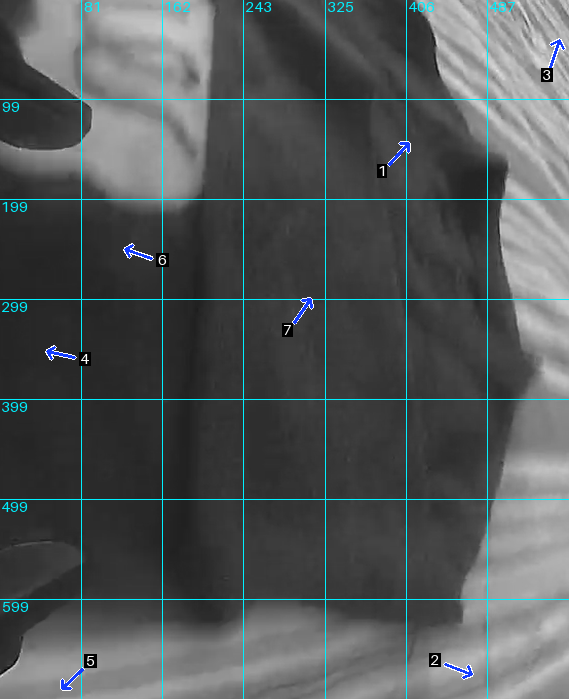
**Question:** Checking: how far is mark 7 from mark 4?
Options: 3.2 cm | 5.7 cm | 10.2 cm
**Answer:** 10.2 cm

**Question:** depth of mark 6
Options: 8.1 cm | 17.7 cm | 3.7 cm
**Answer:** 17.7 cm

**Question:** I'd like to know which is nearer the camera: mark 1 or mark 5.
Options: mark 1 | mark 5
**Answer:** mark 5

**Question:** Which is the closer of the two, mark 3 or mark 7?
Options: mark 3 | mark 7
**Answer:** mark 7

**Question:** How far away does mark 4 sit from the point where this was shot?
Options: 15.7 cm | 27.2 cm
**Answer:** 15.7 cm

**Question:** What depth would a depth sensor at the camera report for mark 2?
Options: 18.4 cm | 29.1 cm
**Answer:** 29.1 cm

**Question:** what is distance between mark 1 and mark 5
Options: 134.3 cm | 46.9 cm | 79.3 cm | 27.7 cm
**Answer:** 27.7 cm

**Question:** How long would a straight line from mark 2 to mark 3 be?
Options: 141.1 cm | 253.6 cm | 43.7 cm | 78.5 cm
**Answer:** 78.5 cm

